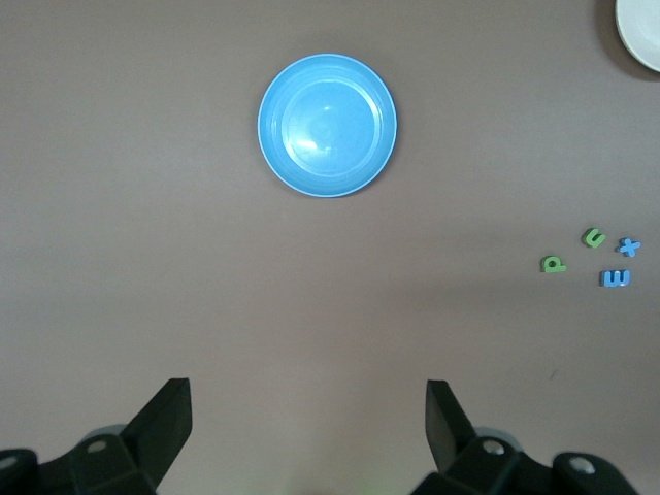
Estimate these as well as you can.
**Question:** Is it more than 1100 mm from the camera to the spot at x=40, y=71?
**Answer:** no

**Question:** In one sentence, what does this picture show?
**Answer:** A blue plate, four small green and blue letter- or symbol-shaped pieces and part of a white dish lie on a plain surface, with two black gripper fingers at the bottom edge.

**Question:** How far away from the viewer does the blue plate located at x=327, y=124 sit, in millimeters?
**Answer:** 587

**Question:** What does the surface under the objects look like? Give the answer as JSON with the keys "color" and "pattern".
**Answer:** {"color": "greyish beige", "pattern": "plain"}

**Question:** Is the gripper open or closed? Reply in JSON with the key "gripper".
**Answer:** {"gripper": "open"}

